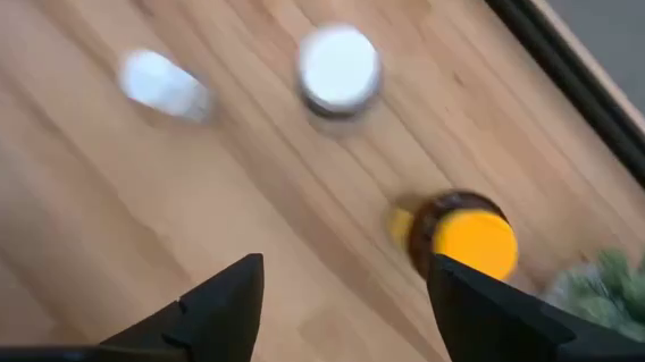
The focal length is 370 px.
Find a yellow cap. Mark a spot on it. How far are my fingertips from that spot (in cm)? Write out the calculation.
Where the fingertips would meet: pixel (351, 267), depth ≈ 10.9 cm
Yellow cap: pixel (475, 240), depth ≈ 22.2 cm
Ahead = object depth − fingertip depth = 22.2 − 10.9 = 11.3 cm
Right of the fingertips ≈ 8.6 cm
Down from the fingertips ≈ 0.3 cm
Straight-line distance = √(ahead² + right² + down²) = √(11.3² + 8.6² + 0.3²) = 14.2 cm
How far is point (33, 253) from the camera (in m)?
0.38
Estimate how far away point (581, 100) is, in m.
0.33
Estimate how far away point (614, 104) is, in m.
0.33
